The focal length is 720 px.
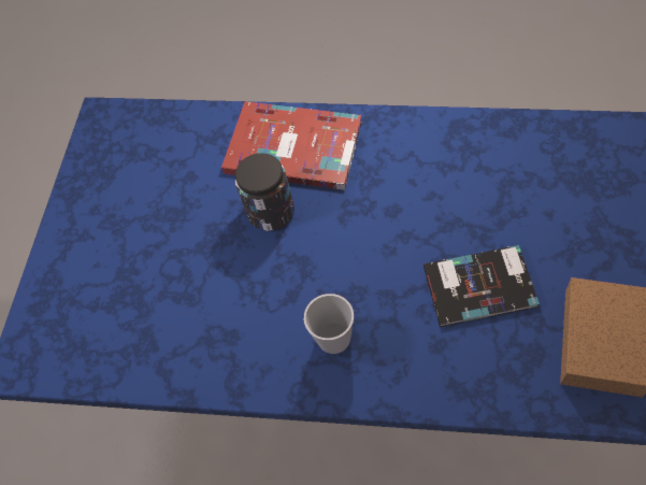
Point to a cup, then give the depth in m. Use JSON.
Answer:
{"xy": [330, 322], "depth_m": 1.223}

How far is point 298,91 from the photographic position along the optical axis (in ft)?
8.846

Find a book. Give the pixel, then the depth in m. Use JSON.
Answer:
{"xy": [297, 142], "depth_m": 1.407}

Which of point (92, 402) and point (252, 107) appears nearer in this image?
point (92, 402)

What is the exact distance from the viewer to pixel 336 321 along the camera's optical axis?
1.220 metres

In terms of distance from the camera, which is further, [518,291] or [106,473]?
[106,473]

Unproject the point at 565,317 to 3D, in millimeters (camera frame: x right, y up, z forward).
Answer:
(401, -124, 1173)

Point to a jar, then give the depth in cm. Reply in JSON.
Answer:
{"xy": [264, 191], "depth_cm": 123.1}

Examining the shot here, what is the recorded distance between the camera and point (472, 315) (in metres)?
1.200

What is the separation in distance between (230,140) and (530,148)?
589 mm

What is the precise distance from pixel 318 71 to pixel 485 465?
5.075 feet

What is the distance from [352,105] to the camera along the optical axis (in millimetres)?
1465

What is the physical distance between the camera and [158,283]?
1.309 m

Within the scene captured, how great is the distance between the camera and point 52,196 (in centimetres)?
143.0

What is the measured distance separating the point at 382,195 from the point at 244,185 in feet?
0.887

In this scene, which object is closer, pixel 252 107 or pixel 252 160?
pixel 252 160

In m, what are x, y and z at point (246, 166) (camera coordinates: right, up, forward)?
(-0.132, 0.132, 1.256)

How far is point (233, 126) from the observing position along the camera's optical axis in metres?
1.470

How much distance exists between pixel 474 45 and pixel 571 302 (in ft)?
5.883

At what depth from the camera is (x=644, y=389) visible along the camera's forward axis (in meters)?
1.085
